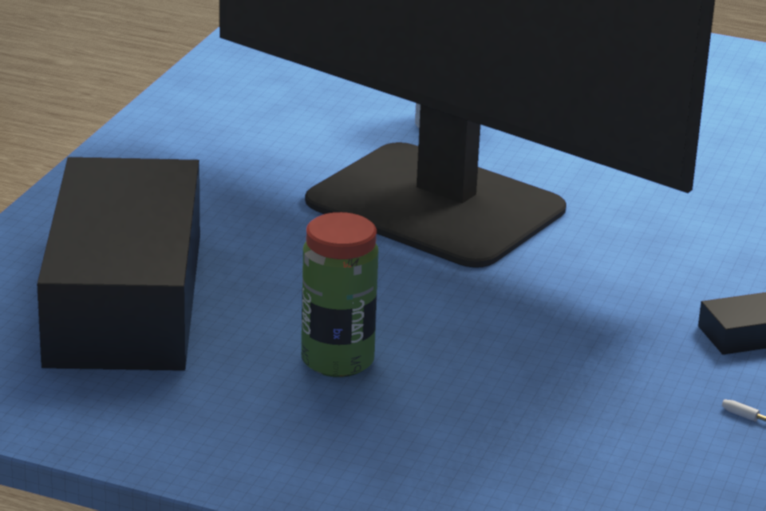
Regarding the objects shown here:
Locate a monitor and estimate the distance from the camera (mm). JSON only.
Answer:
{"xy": [502, 80], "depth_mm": 1969}

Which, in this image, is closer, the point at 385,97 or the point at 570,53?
the point at 570,53

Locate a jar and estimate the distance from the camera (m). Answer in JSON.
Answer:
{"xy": [339, 295], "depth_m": 1.757}

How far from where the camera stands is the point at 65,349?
179.0 cm

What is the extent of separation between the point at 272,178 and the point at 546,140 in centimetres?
30.8

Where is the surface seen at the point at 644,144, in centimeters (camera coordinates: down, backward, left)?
(-10.0, -190.2, -23.5)

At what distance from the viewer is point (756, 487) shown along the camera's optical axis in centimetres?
168.3

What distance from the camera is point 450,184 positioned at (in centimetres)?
206.9

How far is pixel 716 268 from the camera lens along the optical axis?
199.3cm

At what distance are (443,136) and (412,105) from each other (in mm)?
241

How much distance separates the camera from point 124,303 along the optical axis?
69.66 inches

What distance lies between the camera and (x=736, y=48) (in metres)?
2.45

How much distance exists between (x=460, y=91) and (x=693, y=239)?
26.9cm

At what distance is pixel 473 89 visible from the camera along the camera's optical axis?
1994 millimetres

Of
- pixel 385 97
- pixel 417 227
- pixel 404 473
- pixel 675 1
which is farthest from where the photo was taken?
pixel 385 97

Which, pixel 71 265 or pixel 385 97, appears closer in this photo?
pixel 71 265

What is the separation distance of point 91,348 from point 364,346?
0.758 feet

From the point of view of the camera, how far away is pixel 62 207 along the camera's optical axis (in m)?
1.88

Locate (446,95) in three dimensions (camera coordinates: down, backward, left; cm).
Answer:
(-15.2, -201.6, -6.0)
